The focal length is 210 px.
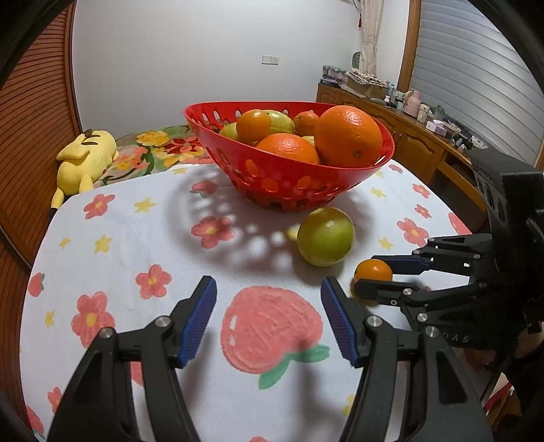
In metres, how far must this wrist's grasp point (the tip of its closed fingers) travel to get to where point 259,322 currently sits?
0.04

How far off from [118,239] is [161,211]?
2.50 inches

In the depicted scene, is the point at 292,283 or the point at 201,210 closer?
the point at 292,283

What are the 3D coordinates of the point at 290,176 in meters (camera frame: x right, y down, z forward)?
(0.016, -0.039, 0.159)

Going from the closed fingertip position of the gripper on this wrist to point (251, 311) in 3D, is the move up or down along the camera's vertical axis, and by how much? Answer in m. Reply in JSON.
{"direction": "down", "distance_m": 0.033}

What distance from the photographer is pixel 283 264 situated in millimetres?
192

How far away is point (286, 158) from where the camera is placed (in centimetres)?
13.9

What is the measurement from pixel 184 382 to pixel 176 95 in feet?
6.91

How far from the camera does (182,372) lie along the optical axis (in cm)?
11.3

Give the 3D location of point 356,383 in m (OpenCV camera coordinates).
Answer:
(0.066, 0.119, 0.115)

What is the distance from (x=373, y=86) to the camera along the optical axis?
1.31 m

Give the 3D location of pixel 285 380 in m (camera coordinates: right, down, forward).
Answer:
(0.011, 0.109, 0.118)

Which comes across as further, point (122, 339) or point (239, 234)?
point (239, 234)

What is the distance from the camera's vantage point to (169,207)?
0.758 ft

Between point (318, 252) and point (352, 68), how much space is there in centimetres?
201.3

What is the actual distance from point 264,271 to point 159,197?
17.0cm

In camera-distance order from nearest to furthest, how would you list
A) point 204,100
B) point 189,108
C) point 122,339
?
1. point 122,339
2. point 189,108
3. point 204,100

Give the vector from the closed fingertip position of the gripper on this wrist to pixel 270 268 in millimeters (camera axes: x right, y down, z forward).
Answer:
(1, 3, 57)

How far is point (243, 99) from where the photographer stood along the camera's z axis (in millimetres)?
1811

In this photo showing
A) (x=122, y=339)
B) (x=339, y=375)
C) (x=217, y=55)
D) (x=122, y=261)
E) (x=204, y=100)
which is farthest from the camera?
(x=204, y=100)

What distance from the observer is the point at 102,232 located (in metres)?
0.19

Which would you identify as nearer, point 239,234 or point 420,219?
point 239,234

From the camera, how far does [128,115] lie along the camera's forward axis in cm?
144.2

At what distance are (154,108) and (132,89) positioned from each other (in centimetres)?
32.0

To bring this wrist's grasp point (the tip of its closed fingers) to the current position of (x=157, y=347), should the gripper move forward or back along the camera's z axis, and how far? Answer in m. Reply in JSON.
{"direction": "back", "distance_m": 0.072}

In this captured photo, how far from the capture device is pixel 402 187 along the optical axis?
0.33 meters

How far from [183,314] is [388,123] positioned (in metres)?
1.75
